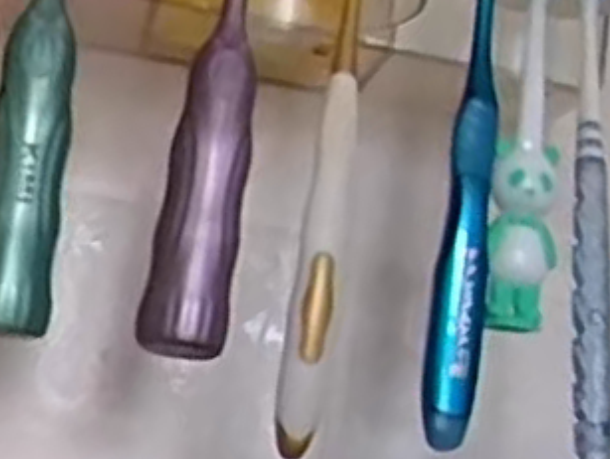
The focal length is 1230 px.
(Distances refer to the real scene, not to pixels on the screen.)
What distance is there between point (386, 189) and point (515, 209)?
93 mm

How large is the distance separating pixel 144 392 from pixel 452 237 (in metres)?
0.128

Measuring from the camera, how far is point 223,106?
13.94 inches

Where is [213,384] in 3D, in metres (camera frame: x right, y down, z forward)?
(-0.032, 0.054, 0.433)

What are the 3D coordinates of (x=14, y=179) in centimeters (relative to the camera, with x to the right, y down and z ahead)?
(-7.9, -1.4, 34.6)

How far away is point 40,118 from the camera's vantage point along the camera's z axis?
1.149ft

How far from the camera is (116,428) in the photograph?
0.429 metres

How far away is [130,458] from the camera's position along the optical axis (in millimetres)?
429

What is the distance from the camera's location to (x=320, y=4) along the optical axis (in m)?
0.420

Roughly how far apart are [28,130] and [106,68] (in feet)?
0.356

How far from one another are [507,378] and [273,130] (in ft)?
0.424

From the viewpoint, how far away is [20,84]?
0.353m

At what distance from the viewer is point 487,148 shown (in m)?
0.376

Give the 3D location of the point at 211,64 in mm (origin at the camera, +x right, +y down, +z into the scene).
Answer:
(-27, -48, 360)

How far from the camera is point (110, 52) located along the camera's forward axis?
45.3 cm

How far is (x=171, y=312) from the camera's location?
337mm
